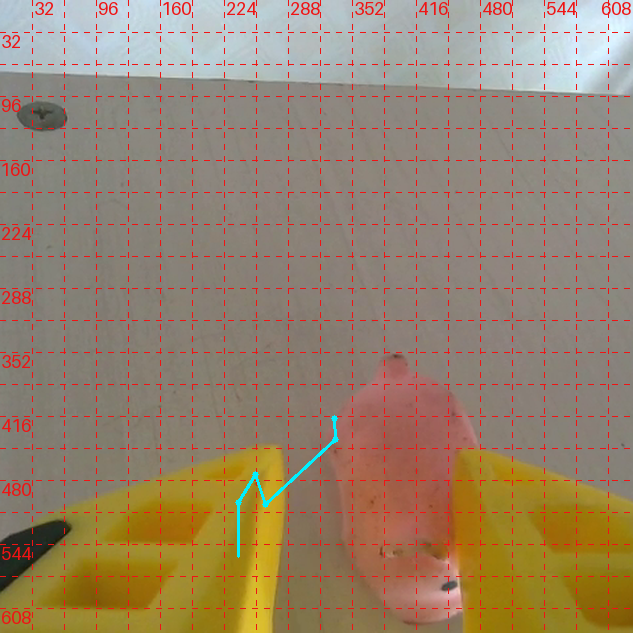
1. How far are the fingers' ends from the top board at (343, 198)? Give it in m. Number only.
0.09
